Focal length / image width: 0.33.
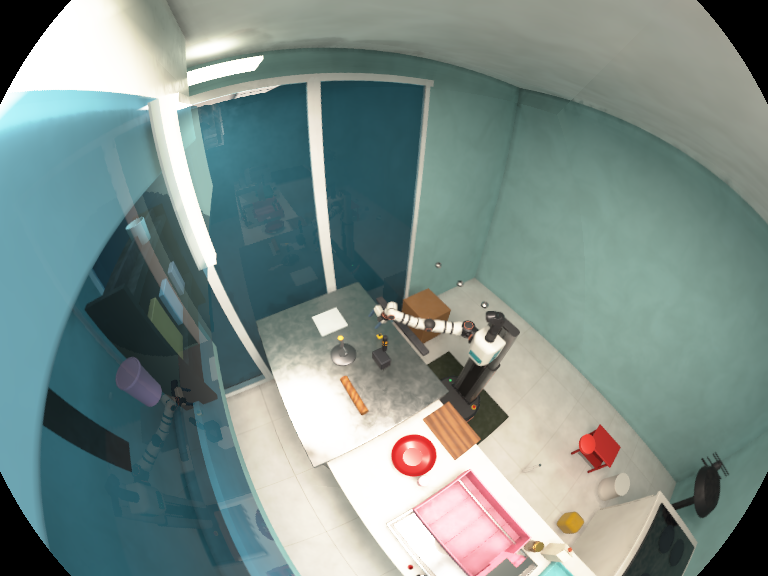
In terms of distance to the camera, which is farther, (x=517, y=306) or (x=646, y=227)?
(x=517, y=306)

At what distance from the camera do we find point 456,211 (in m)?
2.703

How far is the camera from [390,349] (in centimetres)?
180.5

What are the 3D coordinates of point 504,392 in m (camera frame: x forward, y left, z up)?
(2.472, -1.339, -1.161)

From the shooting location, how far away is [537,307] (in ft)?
9.840

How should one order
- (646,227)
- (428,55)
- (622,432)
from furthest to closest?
(622,432)
(646,227)
(428,55)

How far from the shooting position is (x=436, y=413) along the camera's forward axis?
146.5 centimetres

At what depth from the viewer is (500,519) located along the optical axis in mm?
918

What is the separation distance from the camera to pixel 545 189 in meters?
2.342

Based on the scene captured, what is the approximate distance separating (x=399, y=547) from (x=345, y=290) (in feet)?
6.488

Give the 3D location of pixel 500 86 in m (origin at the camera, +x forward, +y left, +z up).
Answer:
(1.870, -1.198, 2.072)

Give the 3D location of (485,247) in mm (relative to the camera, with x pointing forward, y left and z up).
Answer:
(3493, -1473, 588)

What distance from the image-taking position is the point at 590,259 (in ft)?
7.012

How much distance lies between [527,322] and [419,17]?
3595 millimetres

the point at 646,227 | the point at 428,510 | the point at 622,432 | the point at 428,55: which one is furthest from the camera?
the point at 622,432

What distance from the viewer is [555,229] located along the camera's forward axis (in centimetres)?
242.1

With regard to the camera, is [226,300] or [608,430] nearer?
[226,300]

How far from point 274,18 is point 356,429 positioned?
201.4cm

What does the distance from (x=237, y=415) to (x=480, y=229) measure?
367.0cm

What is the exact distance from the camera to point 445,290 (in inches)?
142.74

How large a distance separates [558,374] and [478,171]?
8.674 feet

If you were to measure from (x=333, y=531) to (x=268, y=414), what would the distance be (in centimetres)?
132.3

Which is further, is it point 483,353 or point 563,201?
point 563,201
